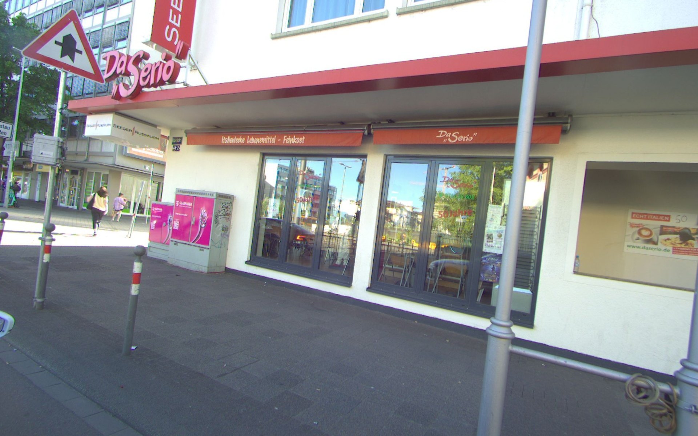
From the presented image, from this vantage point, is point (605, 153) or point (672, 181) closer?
point (605, 153)

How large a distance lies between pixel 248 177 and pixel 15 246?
19.5 feet

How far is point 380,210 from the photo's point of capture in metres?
6.47

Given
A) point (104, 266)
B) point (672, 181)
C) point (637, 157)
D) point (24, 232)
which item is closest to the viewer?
point (637, 157)

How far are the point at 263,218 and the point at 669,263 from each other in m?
7.67

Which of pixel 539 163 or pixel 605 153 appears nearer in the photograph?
pixel 605 153

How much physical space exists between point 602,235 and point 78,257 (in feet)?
35.3

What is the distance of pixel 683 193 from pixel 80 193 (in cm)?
3221

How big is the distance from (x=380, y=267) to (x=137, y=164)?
25.3 metres

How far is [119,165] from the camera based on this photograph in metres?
24.5

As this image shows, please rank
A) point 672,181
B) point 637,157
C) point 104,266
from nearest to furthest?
point 637,157 < point 672,181 < point 104,266

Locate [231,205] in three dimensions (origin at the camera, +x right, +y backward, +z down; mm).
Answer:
(-2706, -8128, -483)

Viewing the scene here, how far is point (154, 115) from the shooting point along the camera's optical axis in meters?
8.35

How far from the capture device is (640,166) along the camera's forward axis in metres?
4.83

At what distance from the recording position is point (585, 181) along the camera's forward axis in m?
4.91

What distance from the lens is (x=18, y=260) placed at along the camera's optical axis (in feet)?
22.8

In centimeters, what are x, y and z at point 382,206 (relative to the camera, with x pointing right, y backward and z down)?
(58, -640, -36)

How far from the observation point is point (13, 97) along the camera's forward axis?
22586 millimetres

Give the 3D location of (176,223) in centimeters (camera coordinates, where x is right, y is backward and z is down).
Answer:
(-406, -836, -9)

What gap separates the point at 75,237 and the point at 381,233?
10748mm

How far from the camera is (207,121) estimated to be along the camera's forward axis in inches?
320

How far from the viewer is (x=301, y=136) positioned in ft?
22.6

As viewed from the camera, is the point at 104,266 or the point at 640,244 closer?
the point at 640,244
